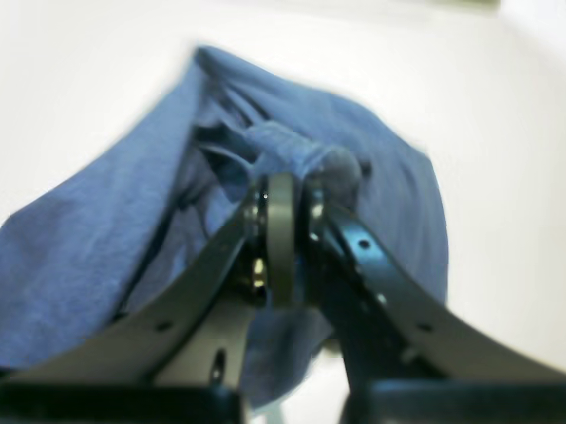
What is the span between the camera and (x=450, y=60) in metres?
0.397

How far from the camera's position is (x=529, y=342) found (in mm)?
266

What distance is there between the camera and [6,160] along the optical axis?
0.949 feet

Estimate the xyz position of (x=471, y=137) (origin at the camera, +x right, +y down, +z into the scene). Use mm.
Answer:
(218, -86, 354)

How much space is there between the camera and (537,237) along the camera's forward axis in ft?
1.015

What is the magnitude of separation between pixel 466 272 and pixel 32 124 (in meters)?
0.416

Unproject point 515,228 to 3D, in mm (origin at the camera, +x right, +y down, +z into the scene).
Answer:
(240, 17, 312)

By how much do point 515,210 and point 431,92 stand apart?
0.553ft

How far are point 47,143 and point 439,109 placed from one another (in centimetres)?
40.0

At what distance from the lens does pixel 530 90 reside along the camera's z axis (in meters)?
0.386

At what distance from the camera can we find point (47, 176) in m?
0.287

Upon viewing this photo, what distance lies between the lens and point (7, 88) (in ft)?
1.042

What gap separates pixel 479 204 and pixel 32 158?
0.419 meters

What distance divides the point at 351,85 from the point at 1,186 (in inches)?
13.67

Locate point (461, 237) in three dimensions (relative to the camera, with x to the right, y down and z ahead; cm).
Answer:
(17.6, 2.5, 30.3)

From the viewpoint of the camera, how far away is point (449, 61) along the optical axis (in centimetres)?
39.6

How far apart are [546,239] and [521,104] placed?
0.179 meters

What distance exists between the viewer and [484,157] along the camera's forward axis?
344 mm
